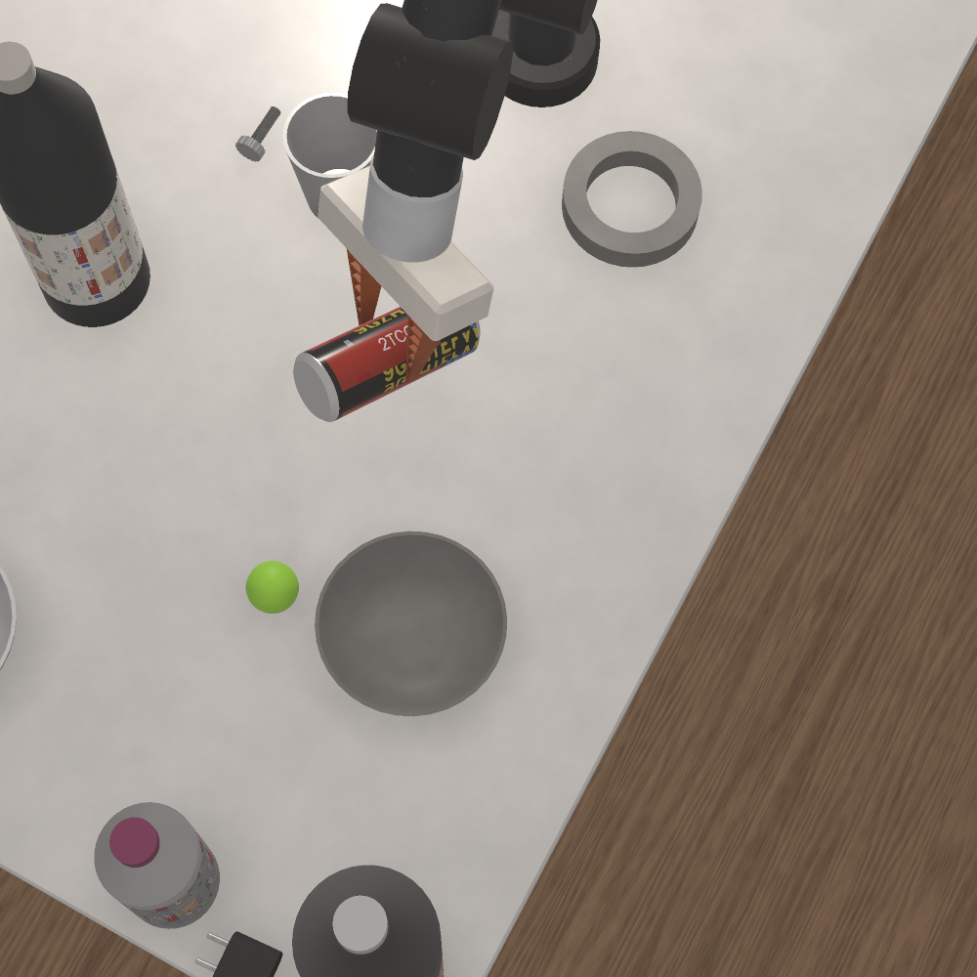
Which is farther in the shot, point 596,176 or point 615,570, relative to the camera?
point 596,176

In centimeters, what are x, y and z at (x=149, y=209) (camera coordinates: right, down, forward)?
(-28.0, -23.0, 151.0)

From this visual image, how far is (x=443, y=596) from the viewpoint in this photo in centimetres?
139.3

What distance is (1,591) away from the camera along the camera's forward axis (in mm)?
1366

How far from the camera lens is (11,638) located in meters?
1.334

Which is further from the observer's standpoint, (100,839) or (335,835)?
(335,835)

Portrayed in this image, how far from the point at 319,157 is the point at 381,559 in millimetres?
350

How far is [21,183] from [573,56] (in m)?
0.500

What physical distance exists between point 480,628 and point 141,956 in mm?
792

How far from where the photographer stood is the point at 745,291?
1492 mm

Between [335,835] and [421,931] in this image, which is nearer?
[421,931]

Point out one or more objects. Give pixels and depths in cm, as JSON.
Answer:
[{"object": "bottle", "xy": [156, 865], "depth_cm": 117.9}, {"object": "charger", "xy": [243, 957], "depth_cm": 128.2}]

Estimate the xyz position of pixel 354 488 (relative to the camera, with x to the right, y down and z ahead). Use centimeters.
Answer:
(-10.5, 0.0, 142.7)

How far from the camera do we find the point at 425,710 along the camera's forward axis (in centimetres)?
133.0

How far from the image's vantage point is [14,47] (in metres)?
1.200

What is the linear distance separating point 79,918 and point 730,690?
29.86 inches

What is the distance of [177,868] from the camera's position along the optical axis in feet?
3.913

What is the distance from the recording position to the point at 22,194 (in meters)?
1.274
